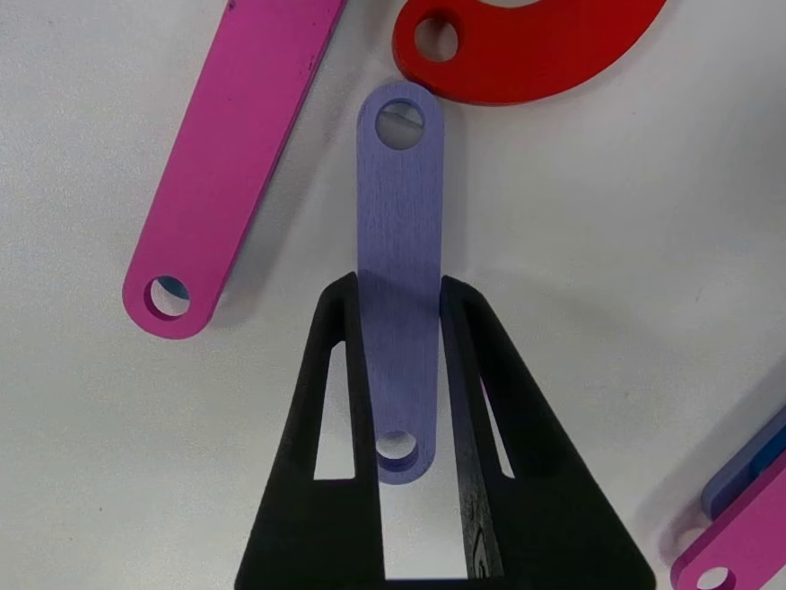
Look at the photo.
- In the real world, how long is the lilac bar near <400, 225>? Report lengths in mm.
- 85 millimetres
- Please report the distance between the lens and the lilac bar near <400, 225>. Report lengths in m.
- 0.121 metres
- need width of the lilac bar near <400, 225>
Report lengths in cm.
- 1.7 centimetres
